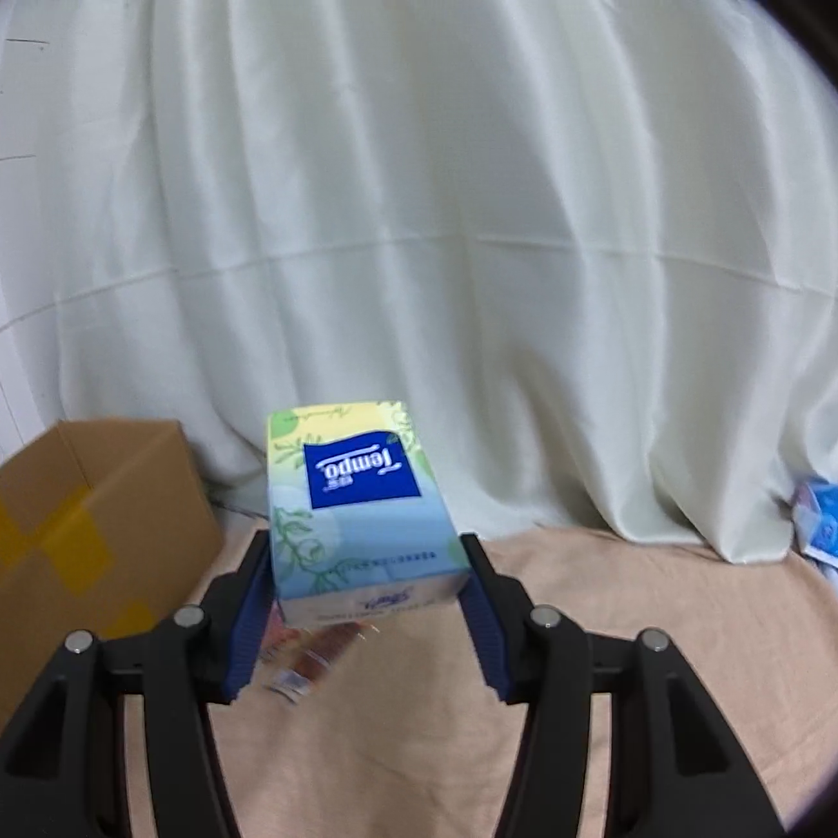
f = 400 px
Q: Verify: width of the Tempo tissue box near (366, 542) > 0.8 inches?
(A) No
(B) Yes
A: B
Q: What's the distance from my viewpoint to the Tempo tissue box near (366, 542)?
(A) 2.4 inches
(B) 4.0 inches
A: B
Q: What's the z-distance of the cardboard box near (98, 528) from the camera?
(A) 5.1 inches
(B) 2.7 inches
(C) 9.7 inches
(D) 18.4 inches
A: C
